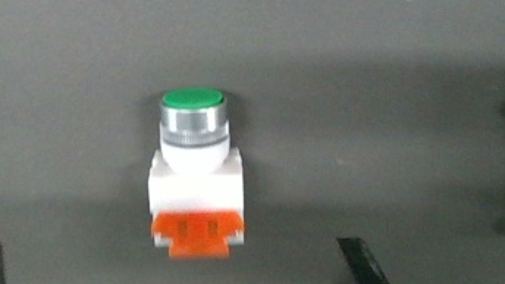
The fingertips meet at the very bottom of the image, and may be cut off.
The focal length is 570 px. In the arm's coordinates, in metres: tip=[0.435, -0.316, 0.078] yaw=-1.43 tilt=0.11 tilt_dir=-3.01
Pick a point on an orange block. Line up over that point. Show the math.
Orange block: at (197, 233)
Spot straight below the gripper: (180, 195)
Offset right in the picture ≈ 0.007 m
Offset up in the picture ≈ -0.016 m
Picture right, in the arm's axes = (cos(yaw), sin(yaw)) = (cos(-1.43), sin(-1.43)) = (0.140, -0.990)
Picture up, in the arm's axes = (-sin(yaw), cos(yaw)) = (0.990, 0.140)
Move = offset right · picture right + offset up · picture up = 0.007 · (0.140, -0.990) + (-0.016) · (0.990, 0.140) = (-0.015, -0.009) m
Target = tip + move = (0.435, -0.316) + (-0.015, -0.009) = (0.420, -0.325) m
Distance to move = √((-0.015)² + (-0.009)²) = 0.017 m
Already lined up (within 0.02 m)? 0.017 < 0.02, so yes
